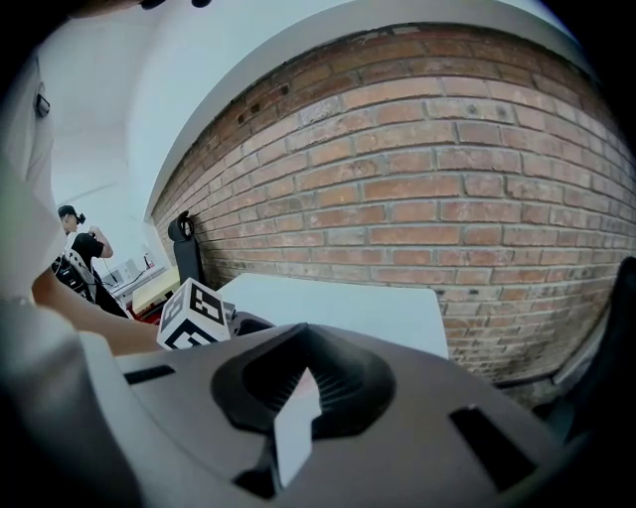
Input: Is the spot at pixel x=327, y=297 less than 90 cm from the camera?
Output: yes
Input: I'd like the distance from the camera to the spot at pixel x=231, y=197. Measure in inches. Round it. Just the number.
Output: 21
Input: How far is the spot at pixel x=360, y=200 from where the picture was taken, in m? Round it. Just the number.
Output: 0.35
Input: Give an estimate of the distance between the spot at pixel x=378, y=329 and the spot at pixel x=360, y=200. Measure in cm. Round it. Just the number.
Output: 30
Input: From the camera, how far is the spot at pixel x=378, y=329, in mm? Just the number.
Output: 294
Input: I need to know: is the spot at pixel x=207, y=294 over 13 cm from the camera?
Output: yes
